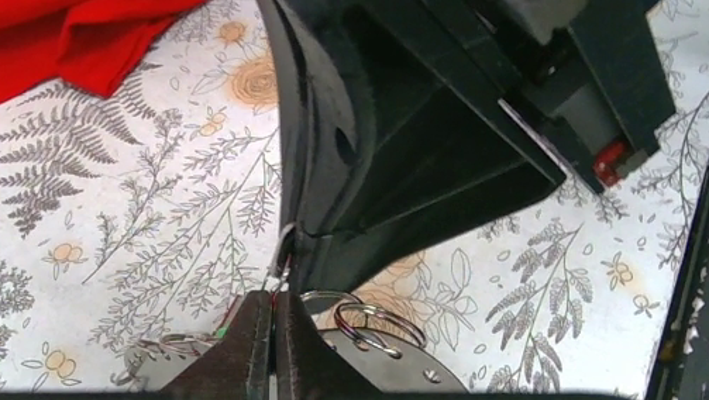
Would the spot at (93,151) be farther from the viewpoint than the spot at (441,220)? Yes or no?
Yes
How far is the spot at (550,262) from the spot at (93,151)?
Looks like 25.4 centimetres.
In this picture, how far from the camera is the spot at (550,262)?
Approximately 28.1 centimetres.
